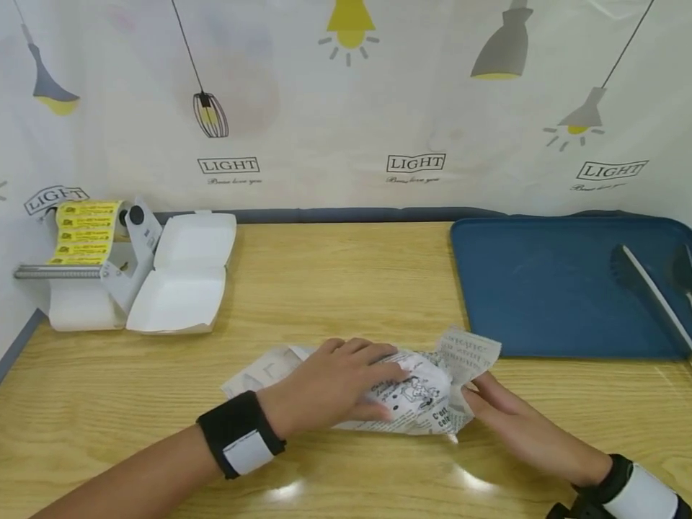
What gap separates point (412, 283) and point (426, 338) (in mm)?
101

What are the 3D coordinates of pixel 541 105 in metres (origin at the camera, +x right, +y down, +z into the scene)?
(0.255, -0.223, 0.479)

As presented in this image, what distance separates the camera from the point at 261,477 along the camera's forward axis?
1.282ft

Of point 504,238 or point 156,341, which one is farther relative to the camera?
point 504,238

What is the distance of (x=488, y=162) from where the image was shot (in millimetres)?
563

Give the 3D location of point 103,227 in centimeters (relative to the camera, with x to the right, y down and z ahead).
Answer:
(-33.8, -4.9, 49.5)

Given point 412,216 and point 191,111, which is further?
point 412,216

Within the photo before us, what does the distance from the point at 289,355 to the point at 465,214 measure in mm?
409

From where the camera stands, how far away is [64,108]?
44.0 centimetres

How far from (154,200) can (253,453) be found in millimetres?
478

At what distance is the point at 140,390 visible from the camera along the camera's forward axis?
45.9cm

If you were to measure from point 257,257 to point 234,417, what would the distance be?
33.5 centimetres

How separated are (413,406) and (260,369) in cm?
20.5

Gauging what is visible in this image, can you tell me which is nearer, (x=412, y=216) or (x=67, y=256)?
(x=67, y=256)

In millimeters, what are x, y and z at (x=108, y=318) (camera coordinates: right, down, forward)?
(-327, 90, 488)

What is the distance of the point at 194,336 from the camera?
51.3cm

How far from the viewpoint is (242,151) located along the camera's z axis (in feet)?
1.799

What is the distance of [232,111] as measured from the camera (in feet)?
1.611

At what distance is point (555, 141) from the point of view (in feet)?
1.678

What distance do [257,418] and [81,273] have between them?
0.340m

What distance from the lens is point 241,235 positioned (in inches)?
25.08
